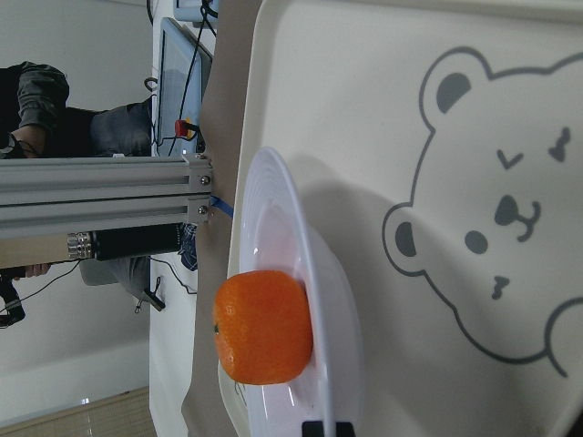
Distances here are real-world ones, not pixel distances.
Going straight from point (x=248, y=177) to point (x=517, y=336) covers 0.203 m.
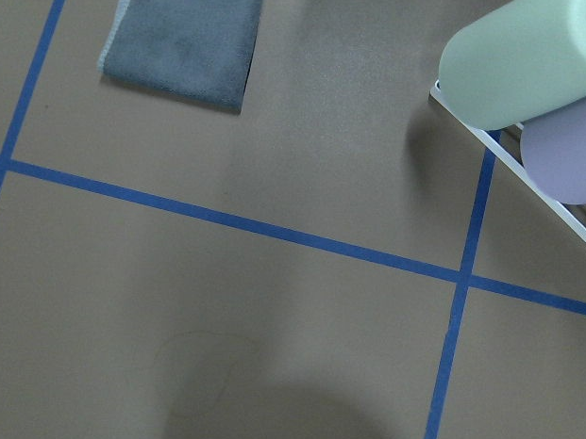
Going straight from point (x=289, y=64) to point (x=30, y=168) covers 0.236 m.
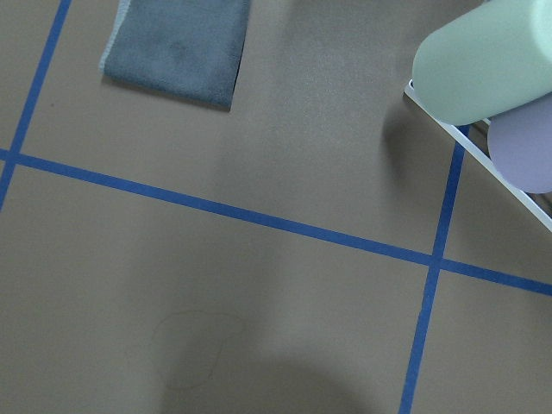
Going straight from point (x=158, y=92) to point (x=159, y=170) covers 0.074 m.
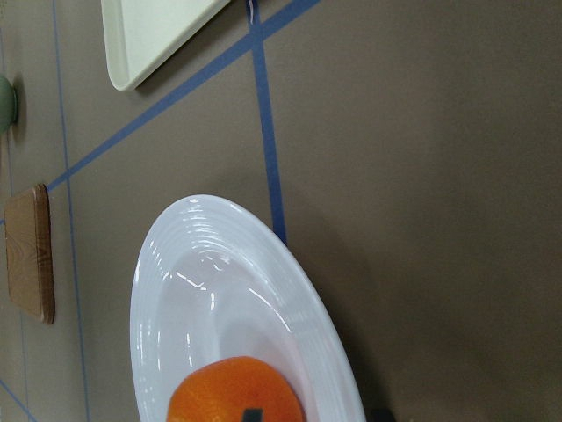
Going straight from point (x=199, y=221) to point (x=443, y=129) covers 0.137 m.
